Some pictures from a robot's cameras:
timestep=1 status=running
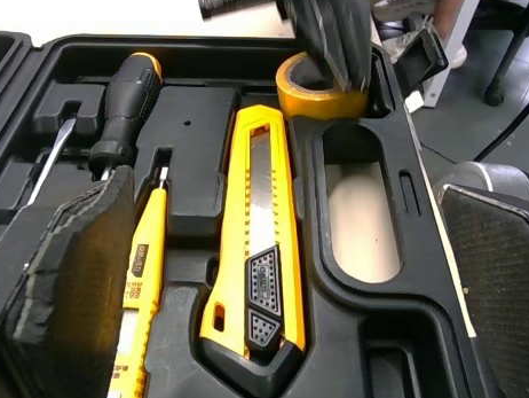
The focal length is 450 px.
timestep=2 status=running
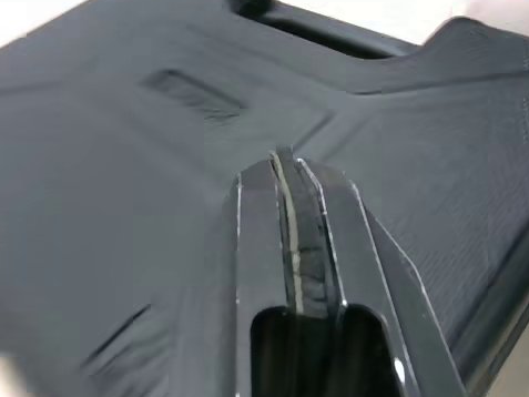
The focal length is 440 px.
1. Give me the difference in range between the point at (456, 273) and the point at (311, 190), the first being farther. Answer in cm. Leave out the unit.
5.1
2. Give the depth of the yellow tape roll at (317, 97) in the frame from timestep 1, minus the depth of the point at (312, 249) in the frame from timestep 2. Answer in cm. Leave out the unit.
15.5
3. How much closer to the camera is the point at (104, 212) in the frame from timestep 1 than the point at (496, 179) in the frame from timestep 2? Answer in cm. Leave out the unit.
6.5
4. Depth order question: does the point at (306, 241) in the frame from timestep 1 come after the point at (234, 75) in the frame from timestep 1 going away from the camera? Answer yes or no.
no
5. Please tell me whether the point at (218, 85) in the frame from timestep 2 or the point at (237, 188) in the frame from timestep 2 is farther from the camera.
point at (218, 85) in the frame from timestep 2
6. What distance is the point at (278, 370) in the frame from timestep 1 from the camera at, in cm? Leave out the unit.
14.2
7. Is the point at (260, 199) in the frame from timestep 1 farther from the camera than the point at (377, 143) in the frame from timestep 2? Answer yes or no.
yes
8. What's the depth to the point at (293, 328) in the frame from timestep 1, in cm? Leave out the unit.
15.1
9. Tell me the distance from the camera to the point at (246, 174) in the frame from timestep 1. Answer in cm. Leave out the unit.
20.3
